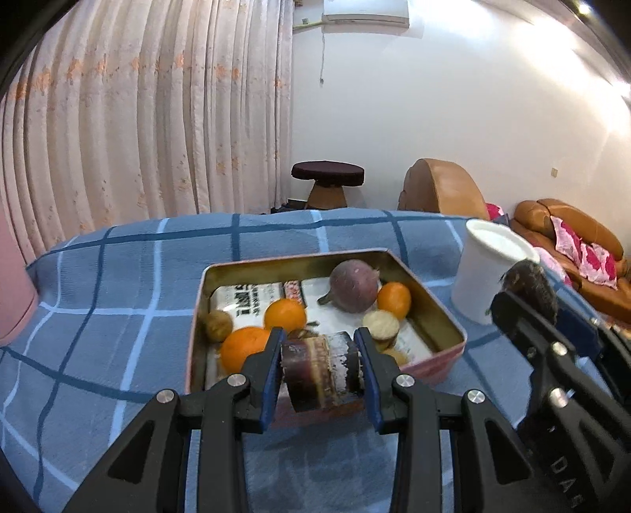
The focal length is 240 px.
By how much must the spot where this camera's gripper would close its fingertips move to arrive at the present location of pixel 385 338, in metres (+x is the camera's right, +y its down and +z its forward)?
(0.053, 0.017, 0.049)

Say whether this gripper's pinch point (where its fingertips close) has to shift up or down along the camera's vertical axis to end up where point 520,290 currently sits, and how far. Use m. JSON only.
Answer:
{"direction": "up", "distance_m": 0.026}

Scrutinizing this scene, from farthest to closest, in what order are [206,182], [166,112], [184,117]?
[206,182]
[184,117]
[166,112]

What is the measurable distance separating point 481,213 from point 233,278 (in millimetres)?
1131

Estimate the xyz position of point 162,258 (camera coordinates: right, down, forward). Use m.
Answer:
(-0.191, -0.016, 0.255)

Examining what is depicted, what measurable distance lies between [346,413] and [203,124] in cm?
153.9

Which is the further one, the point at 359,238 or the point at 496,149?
the point at 496,149

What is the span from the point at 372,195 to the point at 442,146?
2.990 feet

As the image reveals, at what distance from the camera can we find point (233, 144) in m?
1.495

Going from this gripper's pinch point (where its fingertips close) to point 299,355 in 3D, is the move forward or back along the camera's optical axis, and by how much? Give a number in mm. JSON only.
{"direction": "back", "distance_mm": 38}

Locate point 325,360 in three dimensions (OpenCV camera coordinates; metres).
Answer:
(0.003, 0.034, 0.091)

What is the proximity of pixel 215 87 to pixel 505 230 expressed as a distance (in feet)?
5.432

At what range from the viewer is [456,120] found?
1677 millimetres

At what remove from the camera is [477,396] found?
61mm

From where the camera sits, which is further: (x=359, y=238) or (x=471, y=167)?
(x=471, y=167)

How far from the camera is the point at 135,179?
2.792ft

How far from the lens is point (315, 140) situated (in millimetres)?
2207

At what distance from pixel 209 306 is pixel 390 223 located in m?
0.245

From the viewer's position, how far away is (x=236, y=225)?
283 mm

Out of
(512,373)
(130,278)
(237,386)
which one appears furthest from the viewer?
(130,278)

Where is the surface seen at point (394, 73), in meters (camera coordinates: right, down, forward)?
(0.715, -1.846, 1.608)

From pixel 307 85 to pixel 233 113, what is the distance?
3.337 feet

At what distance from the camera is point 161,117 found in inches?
34.08

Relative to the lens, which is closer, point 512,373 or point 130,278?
point 512,373

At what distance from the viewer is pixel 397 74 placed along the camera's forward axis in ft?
5.274

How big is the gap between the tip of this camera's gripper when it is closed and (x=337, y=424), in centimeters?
7.6

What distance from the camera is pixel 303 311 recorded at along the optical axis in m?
0.206
